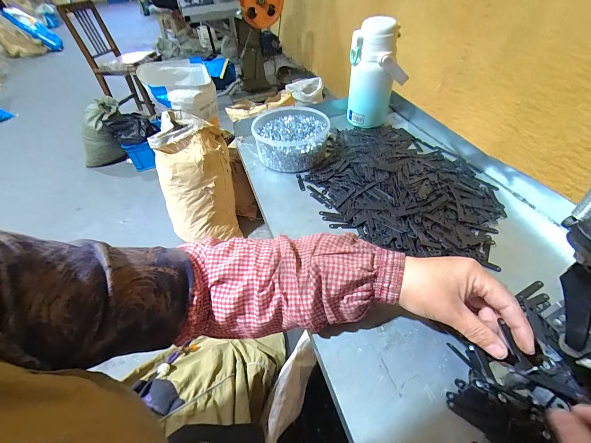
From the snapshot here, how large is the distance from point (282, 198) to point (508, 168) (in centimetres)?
40.2

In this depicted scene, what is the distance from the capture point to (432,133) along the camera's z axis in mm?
580

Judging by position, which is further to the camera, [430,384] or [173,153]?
[173,153]

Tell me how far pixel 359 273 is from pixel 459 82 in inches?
59.68

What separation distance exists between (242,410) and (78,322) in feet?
1.092

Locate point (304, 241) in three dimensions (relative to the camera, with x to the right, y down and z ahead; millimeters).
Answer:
(10, 24, 328)

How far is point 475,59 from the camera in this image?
1.260m

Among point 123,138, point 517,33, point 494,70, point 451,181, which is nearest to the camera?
point 451,181

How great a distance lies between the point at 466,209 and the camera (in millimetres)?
427

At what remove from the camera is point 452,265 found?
263mm

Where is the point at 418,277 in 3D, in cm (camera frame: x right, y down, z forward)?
(11.9, 5.4, 26.4)

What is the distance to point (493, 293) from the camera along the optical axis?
0.250m

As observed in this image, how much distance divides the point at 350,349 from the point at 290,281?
0.101 meters

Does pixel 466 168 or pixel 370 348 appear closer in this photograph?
pixel 370 348

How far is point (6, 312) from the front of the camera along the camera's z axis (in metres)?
0.166

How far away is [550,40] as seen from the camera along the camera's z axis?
3.359ft

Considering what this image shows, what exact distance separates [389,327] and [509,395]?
115 mm

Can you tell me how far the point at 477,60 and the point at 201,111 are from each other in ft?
4.496

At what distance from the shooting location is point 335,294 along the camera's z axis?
0.270 meters

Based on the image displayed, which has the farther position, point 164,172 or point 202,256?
point 164,172

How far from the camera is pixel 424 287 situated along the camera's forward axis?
0.258m

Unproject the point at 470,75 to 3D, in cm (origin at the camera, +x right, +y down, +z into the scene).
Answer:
(83.1, -69.3, 130.1)

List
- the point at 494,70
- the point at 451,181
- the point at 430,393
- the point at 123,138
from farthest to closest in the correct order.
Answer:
the point at 123,138
the point at 494,70
the point at 451,181
the point at 430,393
